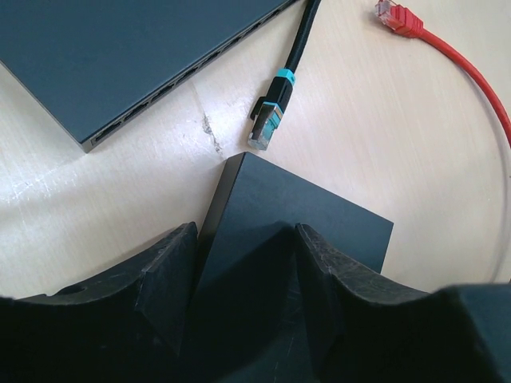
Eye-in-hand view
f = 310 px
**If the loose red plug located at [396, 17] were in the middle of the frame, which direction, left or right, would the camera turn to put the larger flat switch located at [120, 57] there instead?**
left

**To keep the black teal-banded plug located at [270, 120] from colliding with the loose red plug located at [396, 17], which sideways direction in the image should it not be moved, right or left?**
right

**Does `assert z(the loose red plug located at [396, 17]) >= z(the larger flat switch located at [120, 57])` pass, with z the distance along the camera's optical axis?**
yes

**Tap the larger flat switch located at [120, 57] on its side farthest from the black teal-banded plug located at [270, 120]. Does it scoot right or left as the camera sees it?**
right

